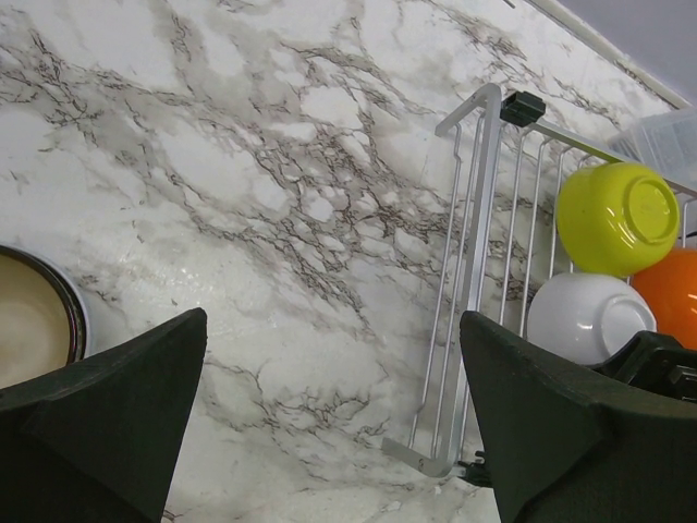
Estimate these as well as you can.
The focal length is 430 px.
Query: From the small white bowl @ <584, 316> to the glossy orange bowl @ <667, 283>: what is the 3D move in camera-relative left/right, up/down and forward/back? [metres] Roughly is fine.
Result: 0.10 to the right / 0.02 up / 0.04 forward
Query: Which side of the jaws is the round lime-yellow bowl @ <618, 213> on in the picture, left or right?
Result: right
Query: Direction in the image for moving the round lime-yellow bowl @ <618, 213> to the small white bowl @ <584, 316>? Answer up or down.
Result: down
